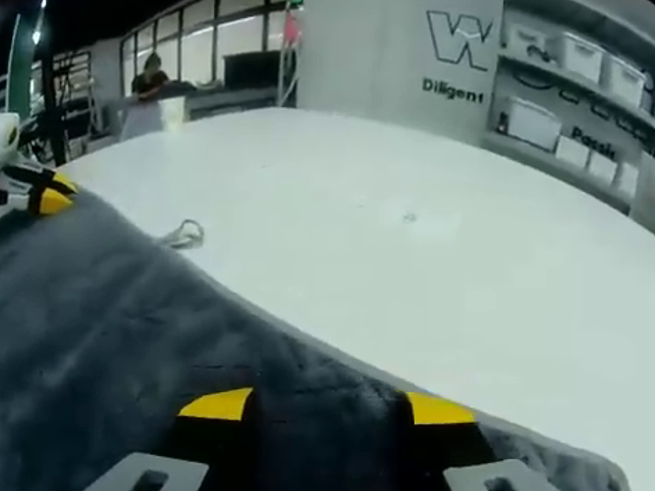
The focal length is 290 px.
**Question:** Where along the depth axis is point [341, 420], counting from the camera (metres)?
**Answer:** Approx. 0.10 m.

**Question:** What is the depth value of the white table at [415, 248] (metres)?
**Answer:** Approx. 0.23 m.

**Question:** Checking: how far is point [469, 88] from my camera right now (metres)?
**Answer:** Approx. 1.91 m.

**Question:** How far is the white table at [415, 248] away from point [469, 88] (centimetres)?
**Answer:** Approx. 235 cm.

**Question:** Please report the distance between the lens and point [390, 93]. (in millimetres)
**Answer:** Approx. 2254 mm.

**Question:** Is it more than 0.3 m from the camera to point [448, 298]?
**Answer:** No.

